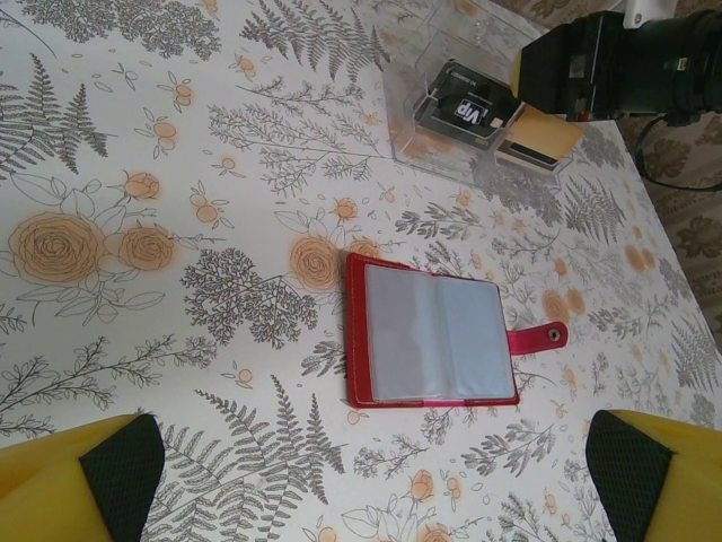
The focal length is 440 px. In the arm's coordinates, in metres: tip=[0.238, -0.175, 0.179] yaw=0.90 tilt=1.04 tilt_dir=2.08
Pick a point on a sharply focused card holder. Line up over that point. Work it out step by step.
Sharply focused card holder: pixel (432, 343)
Going straight down, the gripper lands at: (194, 467)
Offset right in the image ≈ 0.151 m
Offset up in the image ≈ 0.085 m
Image right, in the arm's axes = (cos(yaw), sin(yaw)) = (cos(0.90), sin(0.90)) = (0.622, 0.783)
Image up, in the arm's axes = (-sin(yaw), cos(yaw)) = (-0.783, 0.622)
Move = offset right · image right + offset up · image up = 0.151 · (0.622, 0.783) + 0.085 · (-0.783, 0.622) = (0.027, 0.171) m
Target = tip + move = (0.238, -0.175) + (0.027, 0.171) = (0.265, -0.004) m
Length of the move = √(0.027² + 0.171²) = 0.173 m
Already lined up (within 0.02 m)? 0.173 ≥ 0.02, so no
